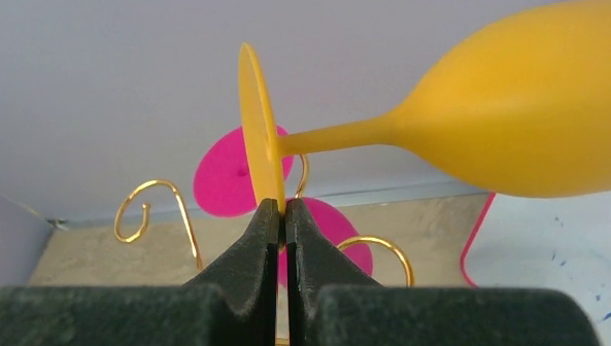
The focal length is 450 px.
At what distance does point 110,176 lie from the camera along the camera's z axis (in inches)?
29.28

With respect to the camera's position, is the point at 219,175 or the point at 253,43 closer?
the point at 219,175

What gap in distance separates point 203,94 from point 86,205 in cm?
44.3

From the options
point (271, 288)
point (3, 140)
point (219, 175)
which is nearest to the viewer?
point (271, 288)

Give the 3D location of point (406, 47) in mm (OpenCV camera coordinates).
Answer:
(103, -129, 460)

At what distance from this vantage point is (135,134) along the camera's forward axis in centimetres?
63.9

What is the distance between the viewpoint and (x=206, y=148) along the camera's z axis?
2.119 feet

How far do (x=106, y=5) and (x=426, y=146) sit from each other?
1.403 ft

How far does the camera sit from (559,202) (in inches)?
16.29

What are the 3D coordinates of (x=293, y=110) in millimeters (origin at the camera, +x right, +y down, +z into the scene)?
(-16, -78, 557)

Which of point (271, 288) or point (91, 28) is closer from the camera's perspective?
point (271, 288)

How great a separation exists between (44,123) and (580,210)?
0.685 meters

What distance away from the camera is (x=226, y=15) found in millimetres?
453

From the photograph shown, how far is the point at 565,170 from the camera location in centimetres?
15.9

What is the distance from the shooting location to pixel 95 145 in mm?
676

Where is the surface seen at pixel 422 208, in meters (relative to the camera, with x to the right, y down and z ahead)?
(0.159, 0.048, 0.619)

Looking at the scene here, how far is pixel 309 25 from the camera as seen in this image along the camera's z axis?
0.451 metres

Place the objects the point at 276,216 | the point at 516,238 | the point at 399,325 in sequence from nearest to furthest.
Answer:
the point at 399,325
the point at 276,216
the point at 516,238

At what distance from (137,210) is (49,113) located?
260 mm

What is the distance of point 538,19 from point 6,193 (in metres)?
0.968

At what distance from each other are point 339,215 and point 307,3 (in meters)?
0.209

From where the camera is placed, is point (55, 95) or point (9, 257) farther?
point (9, 257)

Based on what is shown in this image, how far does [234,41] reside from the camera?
479 mm
